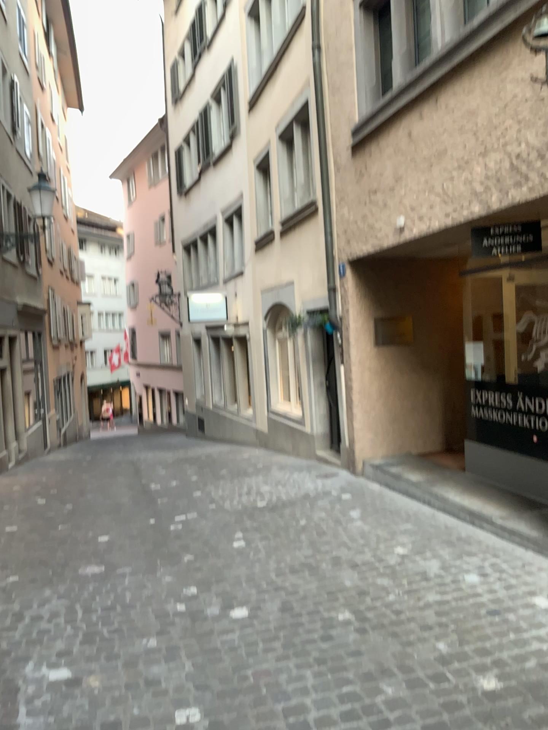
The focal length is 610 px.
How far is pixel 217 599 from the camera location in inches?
152

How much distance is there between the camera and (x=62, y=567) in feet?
14.9

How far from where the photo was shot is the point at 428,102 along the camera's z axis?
493 cm

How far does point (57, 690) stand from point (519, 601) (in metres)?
2.48

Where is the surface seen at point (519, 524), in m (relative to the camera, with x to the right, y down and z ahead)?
(1.88, 1.24, 4.72)

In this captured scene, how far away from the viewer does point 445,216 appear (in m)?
4.89

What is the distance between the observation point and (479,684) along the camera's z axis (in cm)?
269

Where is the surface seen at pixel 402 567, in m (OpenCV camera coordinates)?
(0.85, 1.37, 4.11)

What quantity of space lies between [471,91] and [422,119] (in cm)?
55

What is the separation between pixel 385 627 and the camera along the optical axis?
3299 mm

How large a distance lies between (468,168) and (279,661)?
11.8 feet

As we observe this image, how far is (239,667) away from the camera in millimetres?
3016

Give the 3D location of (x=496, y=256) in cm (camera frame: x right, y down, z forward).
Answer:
(176, -84, 488)

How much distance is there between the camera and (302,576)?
163 inches

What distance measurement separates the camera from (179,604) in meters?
3.81
